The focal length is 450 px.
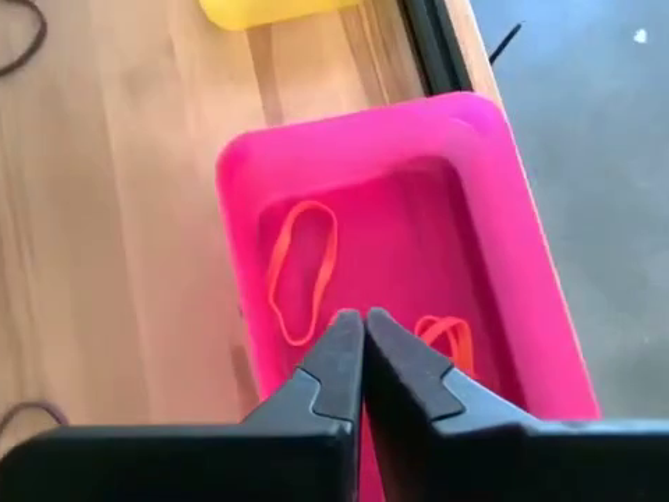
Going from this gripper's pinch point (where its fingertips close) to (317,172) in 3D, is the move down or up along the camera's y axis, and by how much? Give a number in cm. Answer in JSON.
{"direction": "up", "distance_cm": 5.8}

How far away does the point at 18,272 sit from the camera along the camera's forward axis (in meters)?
0.230

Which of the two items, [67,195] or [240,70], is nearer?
[67,195]

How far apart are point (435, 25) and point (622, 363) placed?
1.154 m

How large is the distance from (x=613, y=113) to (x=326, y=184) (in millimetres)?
1311

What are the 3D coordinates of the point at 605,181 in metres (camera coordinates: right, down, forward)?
(0.716, -0.182, 1.208)

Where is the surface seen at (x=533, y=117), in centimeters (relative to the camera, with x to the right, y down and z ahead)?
(53.2, -35.7, 122.5)

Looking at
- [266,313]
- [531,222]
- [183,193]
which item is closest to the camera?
[531,222]

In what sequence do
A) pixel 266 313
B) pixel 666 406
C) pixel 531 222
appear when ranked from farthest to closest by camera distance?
pixel 666 406 > pixel 266 313 > pixel 531 222

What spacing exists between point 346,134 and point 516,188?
0.078 meters

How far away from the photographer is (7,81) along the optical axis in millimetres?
248

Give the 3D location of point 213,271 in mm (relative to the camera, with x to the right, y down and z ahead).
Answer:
(-64, 11, 239)

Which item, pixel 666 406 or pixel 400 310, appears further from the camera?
pixel 666 406

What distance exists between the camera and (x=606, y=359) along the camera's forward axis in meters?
1.120

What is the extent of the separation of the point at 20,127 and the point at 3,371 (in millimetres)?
131

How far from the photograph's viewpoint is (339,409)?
0.061 m

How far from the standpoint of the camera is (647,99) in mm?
1266

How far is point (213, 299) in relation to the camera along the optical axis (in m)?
0.236

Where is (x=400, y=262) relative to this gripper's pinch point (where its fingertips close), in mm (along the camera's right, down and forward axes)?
(28, -12, 137)

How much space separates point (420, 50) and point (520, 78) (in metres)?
1.135

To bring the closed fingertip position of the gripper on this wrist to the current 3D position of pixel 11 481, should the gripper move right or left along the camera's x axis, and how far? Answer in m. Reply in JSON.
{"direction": "left", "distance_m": 0.033}

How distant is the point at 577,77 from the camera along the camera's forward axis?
4.138ft

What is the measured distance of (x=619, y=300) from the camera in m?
1.152

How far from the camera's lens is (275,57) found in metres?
0.265

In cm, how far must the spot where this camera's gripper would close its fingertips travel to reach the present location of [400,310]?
13.5

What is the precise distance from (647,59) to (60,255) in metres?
1.572

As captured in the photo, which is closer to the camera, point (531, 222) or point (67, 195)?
point (531, 222)
